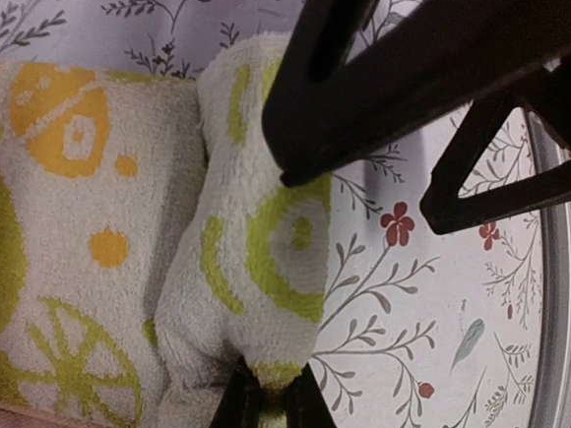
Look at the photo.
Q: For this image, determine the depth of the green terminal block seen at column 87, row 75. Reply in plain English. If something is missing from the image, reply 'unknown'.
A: unknown
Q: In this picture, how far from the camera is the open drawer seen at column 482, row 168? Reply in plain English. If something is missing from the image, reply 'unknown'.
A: unknown
